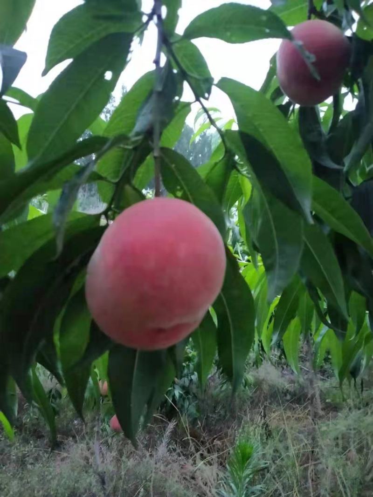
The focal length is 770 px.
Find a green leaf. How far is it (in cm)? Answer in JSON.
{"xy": [272, 138], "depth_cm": 48.3}
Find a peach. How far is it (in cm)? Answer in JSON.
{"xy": [155, 274], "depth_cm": 37.4}
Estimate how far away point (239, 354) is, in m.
0.561
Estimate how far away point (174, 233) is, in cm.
38.1
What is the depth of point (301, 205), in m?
0.452
